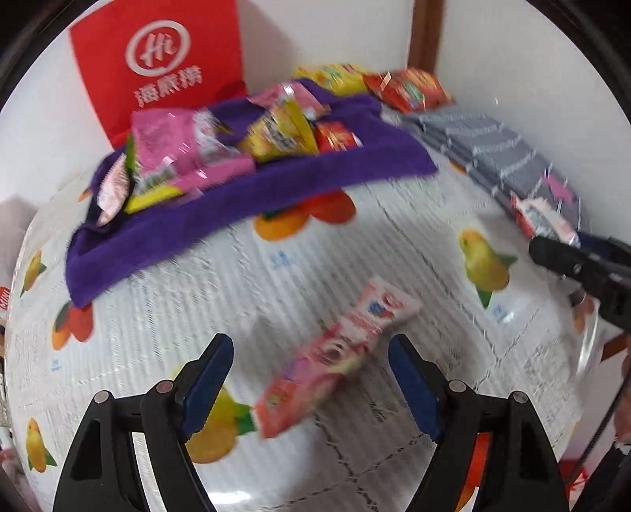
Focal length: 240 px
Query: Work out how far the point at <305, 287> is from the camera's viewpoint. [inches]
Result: 6.3 in
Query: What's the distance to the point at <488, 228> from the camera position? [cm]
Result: 19.1 cm
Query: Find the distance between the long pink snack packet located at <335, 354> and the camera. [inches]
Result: 4.5 in
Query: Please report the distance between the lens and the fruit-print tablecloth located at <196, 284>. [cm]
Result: 15.9 cm
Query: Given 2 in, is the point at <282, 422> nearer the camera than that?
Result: no
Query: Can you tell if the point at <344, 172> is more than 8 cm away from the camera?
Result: yes
